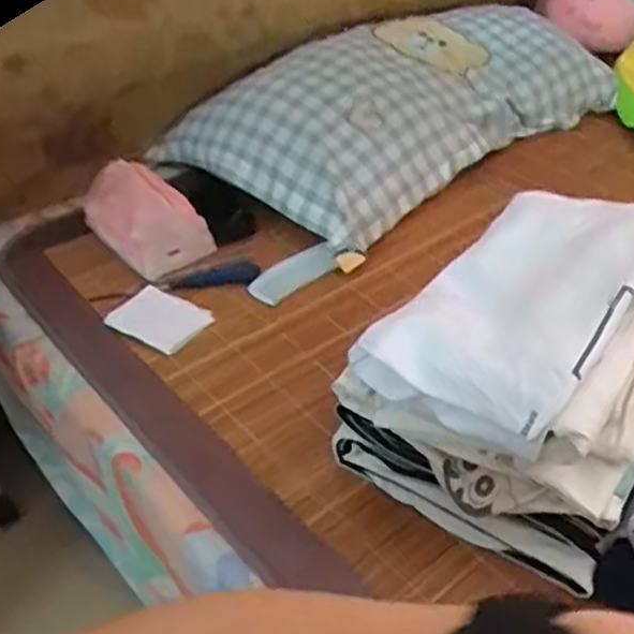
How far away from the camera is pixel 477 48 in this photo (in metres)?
1.134

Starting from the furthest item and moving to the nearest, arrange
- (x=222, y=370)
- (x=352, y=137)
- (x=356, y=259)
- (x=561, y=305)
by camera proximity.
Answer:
(x=352, y=137) → (x=356, y=259) → (x=222, y=370) → (x=561, y=305)

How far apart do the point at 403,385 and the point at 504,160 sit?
609 mm

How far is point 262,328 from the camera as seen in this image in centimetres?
76.5

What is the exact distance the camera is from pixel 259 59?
109.9 cm

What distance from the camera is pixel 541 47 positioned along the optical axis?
45.01 inches

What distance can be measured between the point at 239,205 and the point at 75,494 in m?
0.381

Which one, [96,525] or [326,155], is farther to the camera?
[326,155]

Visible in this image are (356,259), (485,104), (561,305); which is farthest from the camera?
(485,104)

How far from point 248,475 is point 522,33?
889 millimetres

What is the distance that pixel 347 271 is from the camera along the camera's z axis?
845 millimetres

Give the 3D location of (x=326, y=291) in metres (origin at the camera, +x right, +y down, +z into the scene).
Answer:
(0.011, -0.029, 0.826)

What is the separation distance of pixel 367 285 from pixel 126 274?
266mm

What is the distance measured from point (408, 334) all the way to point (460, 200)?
436 mm

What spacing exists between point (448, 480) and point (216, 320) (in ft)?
1.081

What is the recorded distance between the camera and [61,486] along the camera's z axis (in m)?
0.793

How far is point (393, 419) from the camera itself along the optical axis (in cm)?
56.2

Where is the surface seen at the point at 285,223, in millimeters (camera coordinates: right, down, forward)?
(-37, -112, 897)

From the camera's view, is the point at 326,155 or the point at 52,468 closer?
the point at 52,468

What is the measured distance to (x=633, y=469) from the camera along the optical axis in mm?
517

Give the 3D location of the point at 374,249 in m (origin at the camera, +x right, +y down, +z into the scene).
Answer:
(0.067, -0.079, 0.865)

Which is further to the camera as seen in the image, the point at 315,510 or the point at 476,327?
the point at 315,510

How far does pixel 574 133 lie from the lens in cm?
109.4
